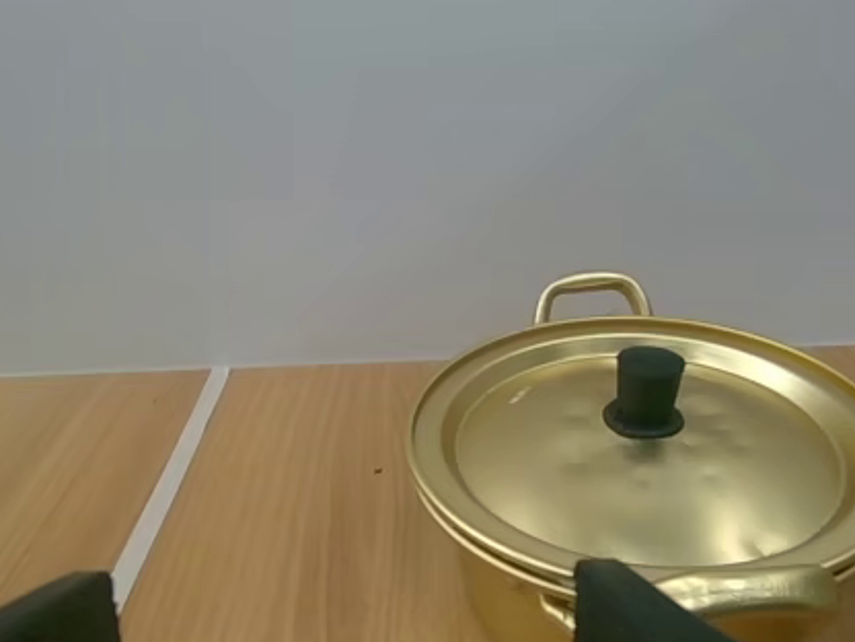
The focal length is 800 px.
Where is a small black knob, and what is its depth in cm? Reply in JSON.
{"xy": [642, 414], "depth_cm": 27.4}
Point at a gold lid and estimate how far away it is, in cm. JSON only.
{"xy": [779, 466], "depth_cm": 26.3}
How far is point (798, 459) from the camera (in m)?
0.267
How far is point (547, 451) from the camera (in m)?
0.278
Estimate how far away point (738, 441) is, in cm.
27.3
